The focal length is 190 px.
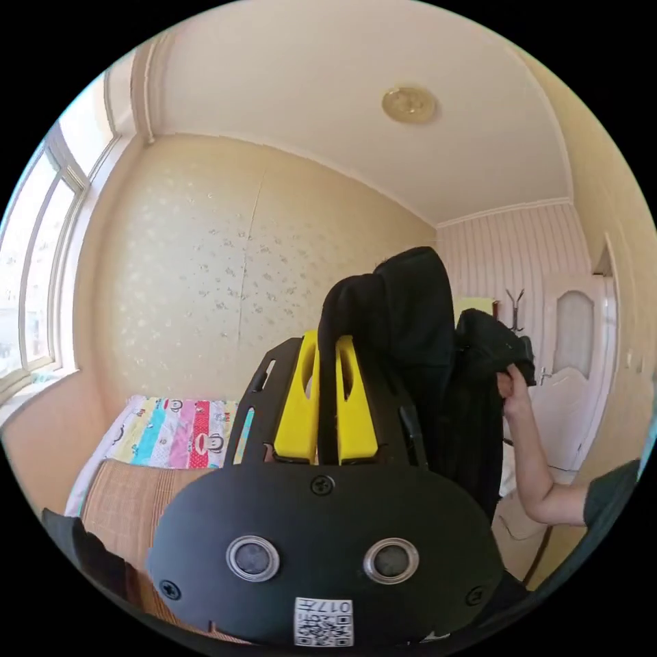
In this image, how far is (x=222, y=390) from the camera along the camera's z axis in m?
1.615

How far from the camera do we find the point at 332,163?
1.904 metres

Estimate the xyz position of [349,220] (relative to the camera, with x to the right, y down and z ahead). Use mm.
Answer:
(227, -1407, 2108)

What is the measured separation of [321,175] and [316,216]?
25.08 inches

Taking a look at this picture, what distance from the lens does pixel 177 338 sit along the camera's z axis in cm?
138.9

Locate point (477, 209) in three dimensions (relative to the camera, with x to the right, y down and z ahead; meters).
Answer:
(2.355, -2.028, 2.154)

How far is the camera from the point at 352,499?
43 mm

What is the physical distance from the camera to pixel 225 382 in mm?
1628

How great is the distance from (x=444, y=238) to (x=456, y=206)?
0.668 m

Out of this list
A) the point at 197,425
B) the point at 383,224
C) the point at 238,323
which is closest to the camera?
the point at 197,425

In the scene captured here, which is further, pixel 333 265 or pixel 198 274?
pixel 333 265

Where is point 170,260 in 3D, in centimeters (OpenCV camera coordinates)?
(-143.4, -67.2, 129.4)

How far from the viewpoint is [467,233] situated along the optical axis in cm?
247.1

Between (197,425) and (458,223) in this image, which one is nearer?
(197,425)

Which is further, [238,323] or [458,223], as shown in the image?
[458,223]

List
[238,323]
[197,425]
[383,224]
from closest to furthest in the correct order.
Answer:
[197,425]
[238,323]
[383,224]

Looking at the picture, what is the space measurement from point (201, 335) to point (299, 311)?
3.178 feet

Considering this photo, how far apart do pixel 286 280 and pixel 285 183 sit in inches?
44.74

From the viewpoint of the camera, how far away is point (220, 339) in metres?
1.585

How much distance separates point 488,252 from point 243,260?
10.945 ft

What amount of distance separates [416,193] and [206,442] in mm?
3733

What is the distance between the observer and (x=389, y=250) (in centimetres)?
241.8

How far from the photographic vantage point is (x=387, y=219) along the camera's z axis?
238.7 cm
